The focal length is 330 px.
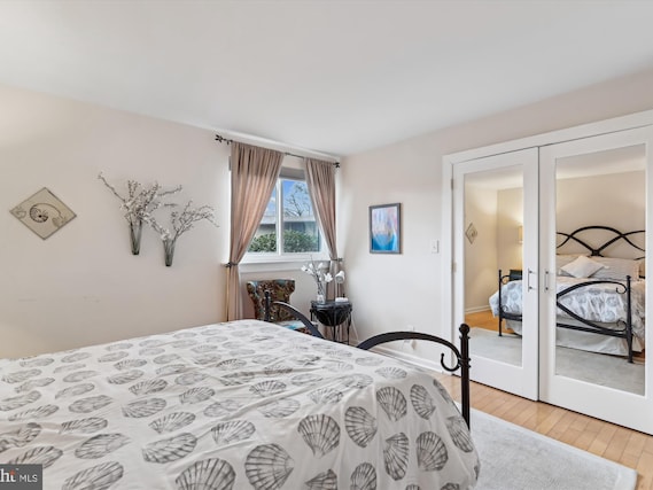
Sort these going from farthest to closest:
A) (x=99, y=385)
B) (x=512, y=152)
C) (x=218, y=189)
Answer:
(x=218, y=189) > (x=512, y=152) > (x=99, y=385)

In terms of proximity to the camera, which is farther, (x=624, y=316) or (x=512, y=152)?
(x=512, y=152)

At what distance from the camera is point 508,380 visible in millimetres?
3000

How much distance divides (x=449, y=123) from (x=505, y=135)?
0.55 m

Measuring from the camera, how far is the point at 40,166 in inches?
104

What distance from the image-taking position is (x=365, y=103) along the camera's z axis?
9.56 feet

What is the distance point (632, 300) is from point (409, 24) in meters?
2.46

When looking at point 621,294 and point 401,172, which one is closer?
point 621,294

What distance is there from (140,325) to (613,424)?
3.90 meters

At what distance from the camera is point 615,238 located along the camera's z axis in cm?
245

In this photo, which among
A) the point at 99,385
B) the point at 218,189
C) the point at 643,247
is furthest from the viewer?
the point at 218,189

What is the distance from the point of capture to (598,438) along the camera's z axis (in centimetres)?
225

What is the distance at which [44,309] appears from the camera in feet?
8.70

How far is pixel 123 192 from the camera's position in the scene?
3016 mm

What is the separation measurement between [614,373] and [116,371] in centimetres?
330

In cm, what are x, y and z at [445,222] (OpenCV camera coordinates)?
(124, -24, 347)

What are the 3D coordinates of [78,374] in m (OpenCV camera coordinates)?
(-1.12, 0.59, 1.53)

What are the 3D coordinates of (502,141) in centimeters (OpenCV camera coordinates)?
(162, -95, 307)

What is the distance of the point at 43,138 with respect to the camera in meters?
2.66

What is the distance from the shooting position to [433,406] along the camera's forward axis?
1400 mm

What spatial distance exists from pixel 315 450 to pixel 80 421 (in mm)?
770

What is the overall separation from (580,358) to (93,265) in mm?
4085

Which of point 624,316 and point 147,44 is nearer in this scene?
point 147,44
